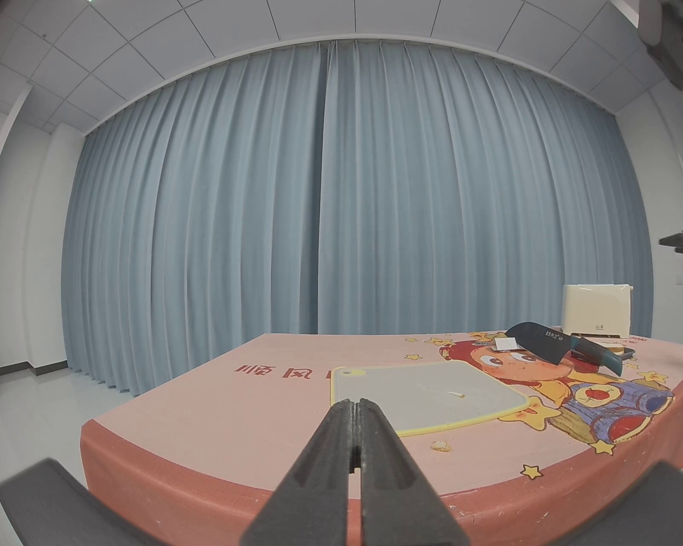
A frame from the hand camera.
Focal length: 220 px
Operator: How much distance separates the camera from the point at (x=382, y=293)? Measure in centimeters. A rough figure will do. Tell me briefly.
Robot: From the lens, the point at (x=382, y=293) is about 118 centimeters away.
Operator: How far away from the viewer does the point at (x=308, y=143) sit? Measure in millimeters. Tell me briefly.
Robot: In camera coordinates, the point at (x=308, y=143) has a depth of 1235 millimeters.
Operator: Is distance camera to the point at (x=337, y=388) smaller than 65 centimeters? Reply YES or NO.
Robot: YES.
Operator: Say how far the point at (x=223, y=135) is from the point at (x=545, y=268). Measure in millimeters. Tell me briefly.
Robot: The point at (x=545, y=268) lies at a distance from the point at (x=223, y=135) of about 2310 millimeters.
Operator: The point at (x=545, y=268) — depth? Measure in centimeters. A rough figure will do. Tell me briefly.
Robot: Along the camera's viewing axis, the point at (x=545, y=268) is 108 centimeters out.
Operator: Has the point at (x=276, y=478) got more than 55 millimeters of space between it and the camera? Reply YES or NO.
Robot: YES.
